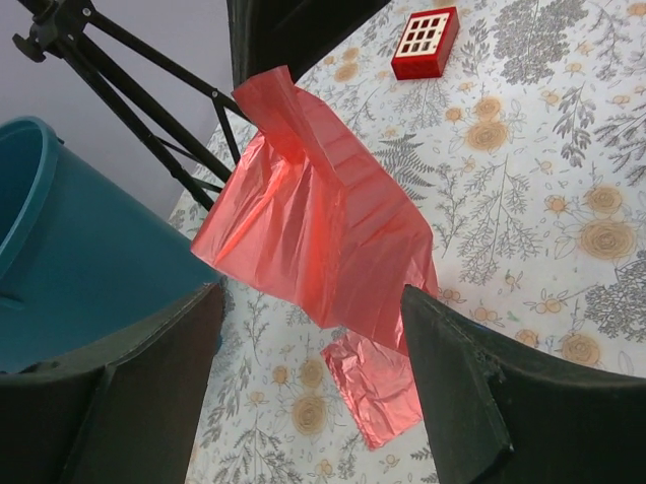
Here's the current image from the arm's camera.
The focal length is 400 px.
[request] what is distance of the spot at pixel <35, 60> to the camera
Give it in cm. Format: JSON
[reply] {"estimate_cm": 34.6}
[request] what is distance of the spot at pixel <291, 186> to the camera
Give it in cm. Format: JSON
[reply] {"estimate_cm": 18.7}
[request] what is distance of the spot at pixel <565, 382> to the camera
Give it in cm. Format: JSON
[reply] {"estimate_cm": 6.2}
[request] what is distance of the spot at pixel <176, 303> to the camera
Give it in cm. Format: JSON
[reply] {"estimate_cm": 11.9}
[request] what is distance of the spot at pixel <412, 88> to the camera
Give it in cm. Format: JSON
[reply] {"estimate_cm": 54.8}
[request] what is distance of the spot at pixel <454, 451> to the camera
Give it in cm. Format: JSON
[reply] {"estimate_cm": 9.6}
